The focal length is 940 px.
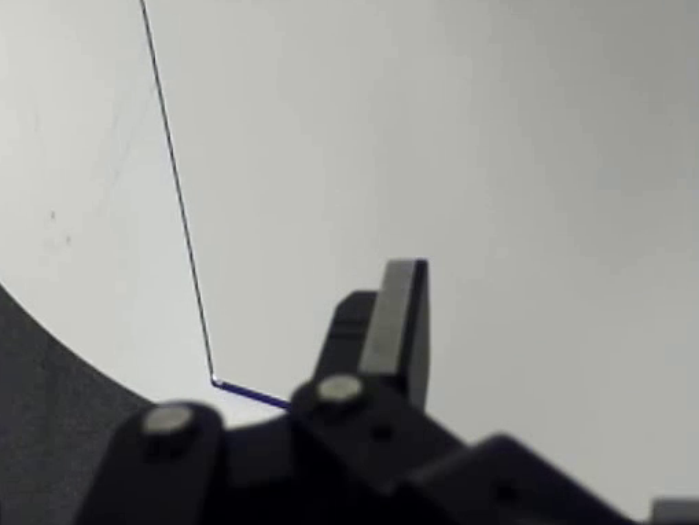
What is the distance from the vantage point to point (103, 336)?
0.528 m

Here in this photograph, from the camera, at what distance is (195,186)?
40.6 cm

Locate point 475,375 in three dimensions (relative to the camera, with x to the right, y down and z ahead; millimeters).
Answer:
(43, 38, 316)

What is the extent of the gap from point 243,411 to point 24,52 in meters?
0.266

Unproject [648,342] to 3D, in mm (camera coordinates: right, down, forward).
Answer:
(85, 23, 260)

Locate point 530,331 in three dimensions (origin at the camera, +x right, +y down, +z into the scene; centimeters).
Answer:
(5.7, 2.2, 29.3)

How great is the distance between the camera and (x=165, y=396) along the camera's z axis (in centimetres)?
48.8

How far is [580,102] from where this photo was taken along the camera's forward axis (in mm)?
259

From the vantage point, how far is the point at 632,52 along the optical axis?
0.241m

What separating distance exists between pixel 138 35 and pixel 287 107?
154mm

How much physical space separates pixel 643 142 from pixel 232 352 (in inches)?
8.96

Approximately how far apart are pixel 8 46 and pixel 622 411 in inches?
17.55

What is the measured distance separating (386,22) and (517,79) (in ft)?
0.176

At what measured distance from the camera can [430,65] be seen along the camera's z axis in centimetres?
29.5

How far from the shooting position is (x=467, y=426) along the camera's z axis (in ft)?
1.065

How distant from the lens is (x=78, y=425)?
7.412 ft

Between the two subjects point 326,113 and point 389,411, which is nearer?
point 389,411

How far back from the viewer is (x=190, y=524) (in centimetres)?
9.8

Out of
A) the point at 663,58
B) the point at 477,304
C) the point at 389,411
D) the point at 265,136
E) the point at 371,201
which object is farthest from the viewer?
the point at 265,136

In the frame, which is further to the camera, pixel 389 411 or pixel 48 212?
pixel 48 212

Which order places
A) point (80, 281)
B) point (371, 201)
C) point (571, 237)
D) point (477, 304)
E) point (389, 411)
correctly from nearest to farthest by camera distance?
point (389, 411)
point (571, 237)
point (477, 304)
point (371, 201)
point (80, 281)

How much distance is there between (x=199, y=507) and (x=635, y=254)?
7.24 inches

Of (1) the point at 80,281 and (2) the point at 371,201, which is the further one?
(1) the point at 80,281
